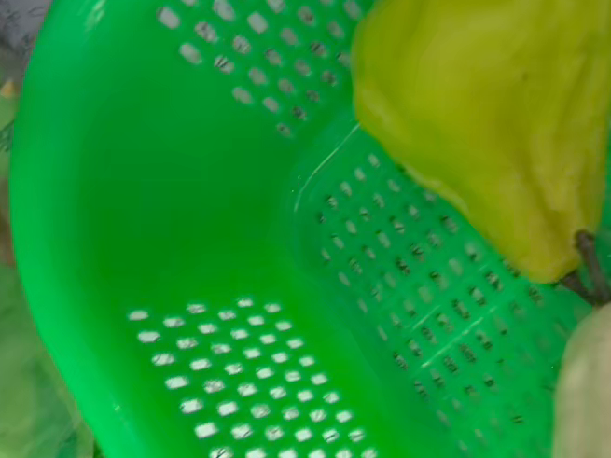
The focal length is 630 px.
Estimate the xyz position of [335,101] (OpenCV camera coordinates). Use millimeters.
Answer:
(9, -38, 224)

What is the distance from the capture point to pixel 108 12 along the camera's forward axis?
0.558ft

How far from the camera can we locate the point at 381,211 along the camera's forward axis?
0.223 m

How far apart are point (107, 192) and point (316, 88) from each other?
77 millimetres

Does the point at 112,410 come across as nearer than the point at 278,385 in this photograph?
Yes

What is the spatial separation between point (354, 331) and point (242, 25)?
98 mm

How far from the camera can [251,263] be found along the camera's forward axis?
21.7 centimetres

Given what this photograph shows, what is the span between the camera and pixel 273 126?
0.217m

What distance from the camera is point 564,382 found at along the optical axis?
15.6 cm

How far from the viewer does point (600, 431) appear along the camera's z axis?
0.459 feet

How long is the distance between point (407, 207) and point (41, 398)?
144 millimetres

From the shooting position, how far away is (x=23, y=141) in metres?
0.170

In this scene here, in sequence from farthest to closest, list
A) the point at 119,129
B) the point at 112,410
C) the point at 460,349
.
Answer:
the point at 460,349 > the point at 119,129 > the point at 112,410

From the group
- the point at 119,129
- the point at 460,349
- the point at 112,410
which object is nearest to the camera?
the point at 112,410

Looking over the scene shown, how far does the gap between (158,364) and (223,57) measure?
86 millimetres

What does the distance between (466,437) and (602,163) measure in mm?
86

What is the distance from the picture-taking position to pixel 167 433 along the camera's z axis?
148 mm

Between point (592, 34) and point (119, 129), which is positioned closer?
point (592, 34)

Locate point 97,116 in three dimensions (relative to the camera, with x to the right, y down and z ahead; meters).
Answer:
(-0.057, -0.027, 0.176)

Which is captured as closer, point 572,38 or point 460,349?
point 572,38

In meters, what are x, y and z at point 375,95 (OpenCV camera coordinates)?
(0.018, -0.031, 0.175)

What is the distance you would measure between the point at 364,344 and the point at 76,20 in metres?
0.128

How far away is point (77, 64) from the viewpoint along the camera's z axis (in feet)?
0.559
